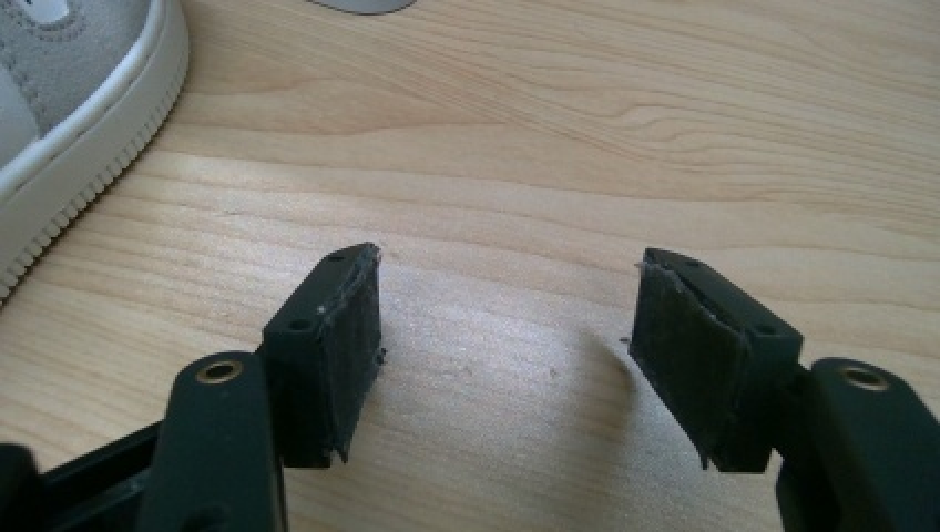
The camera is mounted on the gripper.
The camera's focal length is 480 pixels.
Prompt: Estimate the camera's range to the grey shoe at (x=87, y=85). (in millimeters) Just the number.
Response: 108

